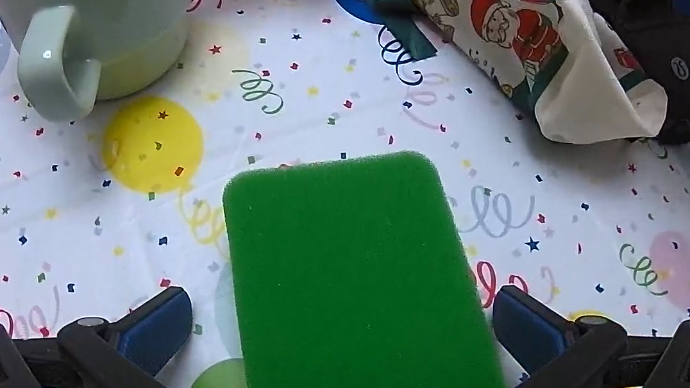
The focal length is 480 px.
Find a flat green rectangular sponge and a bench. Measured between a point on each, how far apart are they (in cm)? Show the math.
Flat green rectangular sponge: at (354, 288), depth ≈ 11.7 cm
Bench: at (28, 211), depth ≈ 16.4 cm
Gap across the image ≈ 13.1 cm
Depth gap = 16.4 - 11.7 = 4.7 cm
Total distance = sqrt(gap across the image^2 + depth gap^2) = sqrt(13.1^2 + 4.7^2) = 13.9 cm
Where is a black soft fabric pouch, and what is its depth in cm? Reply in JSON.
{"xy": [668, 57], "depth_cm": 19.1}
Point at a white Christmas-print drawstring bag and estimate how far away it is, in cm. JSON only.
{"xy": [528, 32], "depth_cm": 17.7}
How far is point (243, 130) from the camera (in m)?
0.190
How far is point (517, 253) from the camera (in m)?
0.172
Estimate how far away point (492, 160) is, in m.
0.193
